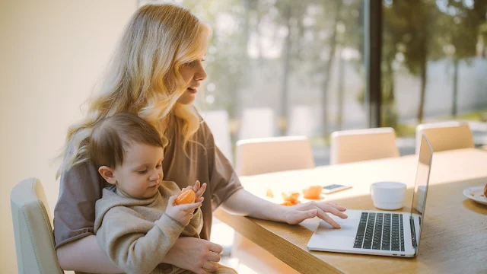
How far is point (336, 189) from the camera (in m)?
1.939
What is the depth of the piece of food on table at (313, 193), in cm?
178.6
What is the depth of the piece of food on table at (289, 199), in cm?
170.3
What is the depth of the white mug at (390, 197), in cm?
158.6
